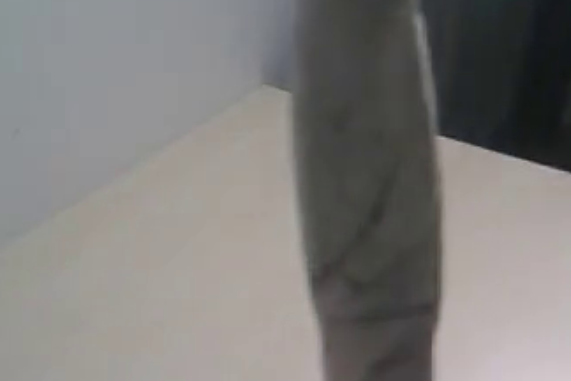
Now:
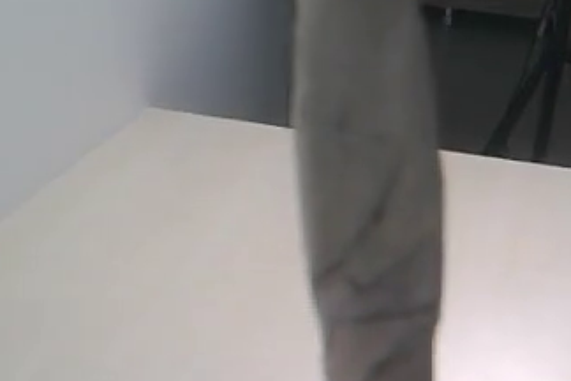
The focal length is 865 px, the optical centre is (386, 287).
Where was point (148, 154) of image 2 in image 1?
[244, 138]
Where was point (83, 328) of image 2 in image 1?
[118, 337]
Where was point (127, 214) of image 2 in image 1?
[202, 207]
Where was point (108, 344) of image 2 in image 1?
[136, 360]
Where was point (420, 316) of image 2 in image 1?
moved
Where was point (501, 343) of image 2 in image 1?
out of view
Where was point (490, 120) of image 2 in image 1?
out of view
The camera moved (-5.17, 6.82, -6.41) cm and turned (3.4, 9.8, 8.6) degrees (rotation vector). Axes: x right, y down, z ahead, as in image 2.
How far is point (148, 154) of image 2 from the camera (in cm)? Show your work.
In image 1: (244, 138)
Lens distortion: small
Corrected for the turn = (244, 138) rotated by (-3.4, -9.8, -8.6) degrees = (70, 220)
Parallax in x = 70 - 148 = -78 px
Pixels from centre = 70 - 386 = -316 px
Depth = (focal length * move right - pixels from centre * move ahead) / parallax = (865 * (-5.17) - (-316) * (-6.41)) / (-78) = (-4472.05 - 2025.56) / (-78) = -6497.61 / (-78) = 83.3 cm
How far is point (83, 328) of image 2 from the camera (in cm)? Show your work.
In image 1: (118, 337)
Lens distortion: small
Corrected for the turn = (118, 337) rotated by (-3.4, -9.8, -8.6) degrees = (-41, 449)
Parallax in x = -41 - 83 = -124 px
Pixels from centre = -41 - 386 = -427 px
Depth = (focal length * move right - pixels from centre * move ahead) / parallax = (865 * (-5.17) - (-427) * (-6.41)) / (-124) = (-4472.05 - 2737.07) / (-124) = -7209.12 / (-124) = 58.1 cm
